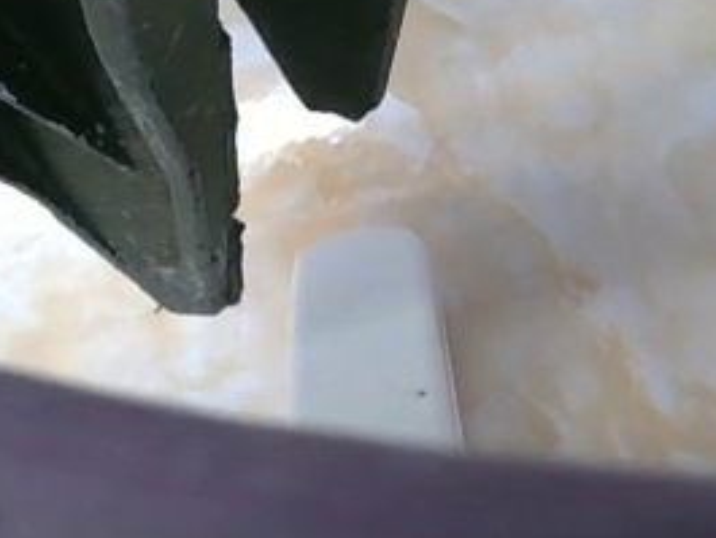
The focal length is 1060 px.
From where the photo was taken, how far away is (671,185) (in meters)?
0.249

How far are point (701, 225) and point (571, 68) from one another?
0.162 ft

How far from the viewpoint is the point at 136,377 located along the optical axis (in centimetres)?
25.4

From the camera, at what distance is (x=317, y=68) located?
177 millimetres

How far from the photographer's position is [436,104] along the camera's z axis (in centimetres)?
26.1

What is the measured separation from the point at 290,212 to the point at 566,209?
0.066 meters

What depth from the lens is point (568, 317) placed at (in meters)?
0.245

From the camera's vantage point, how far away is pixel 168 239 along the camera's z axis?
139mm

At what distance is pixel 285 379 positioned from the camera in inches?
9.84

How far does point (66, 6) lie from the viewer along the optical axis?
109mm

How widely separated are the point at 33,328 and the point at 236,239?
0.418ft

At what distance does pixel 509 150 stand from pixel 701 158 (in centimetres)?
4.6

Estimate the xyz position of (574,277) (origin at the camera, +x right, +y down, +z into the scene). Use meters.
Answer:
(0.051, 0.002, 0.247)

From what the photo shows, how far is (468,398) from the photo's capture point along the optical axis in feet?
0.798

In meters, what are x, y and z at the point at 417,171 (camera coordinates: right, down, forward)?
(0.015, -0.023, 0.257)

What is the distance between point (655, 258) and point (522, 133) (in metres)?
0.044

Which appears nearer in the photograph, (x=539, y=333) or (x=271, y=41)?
(x=271, y=41)

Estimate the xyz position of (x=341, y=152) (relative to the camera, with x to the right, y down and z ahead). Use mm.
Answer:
(-3, -28, 261)

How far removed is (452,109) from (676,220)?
0.197 feet
